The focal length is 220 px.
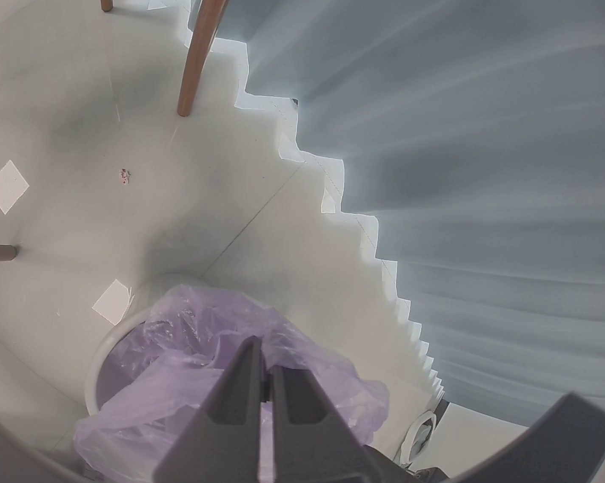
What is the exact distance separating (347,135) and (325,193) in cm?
20.8

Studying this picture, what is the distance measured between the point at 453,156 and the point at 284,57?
0.362m

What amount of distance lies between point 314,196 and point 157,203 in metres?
0.379

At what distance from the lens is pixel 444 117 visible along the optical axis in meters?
0.309

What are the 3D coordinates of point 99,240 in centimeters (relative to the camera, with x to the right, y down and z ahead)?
(-34.6, 0.5, 28.0)

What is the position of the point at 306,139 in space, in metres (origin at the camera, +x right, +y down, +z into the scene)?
(0.014, -0.226, 0.461)

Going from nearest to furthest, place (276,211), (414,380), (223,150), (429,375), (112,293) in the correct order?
(112,293) → (223,150) → (276,211) → (414,380) → (429,375)

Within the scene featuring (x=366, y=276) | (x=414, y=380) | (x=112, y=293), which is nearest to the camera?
(x=112, y=293)

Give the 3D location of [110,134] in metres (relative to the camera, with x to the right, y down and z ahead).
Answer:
(-0.343, -0.194, 0.274)

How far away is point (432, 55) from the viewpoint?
225 mm

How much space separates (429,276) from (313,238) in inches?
16.38

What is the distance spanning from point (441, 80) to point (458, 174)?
0.183 m

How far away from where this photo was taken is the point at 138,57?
0.279 metres

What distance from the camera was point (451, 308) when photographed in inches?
24.91

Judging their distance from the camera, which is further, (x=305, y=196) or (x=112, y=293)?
(x=305, y=196)

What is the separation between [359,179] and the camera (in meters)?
0.541

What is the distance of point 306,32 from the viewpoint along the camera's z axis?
0.262 meters

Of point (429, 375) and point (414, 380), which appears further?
point (429, 375)

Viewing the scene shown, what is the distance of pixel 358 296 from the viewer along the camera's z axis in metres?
0.699

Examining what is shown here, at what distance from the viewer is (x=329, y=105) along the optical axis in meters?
0.396

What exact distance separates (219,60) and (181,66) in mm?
99

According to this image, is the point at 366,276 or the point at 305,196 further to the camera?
the point at 366,276

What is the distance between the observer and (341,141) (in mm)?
443
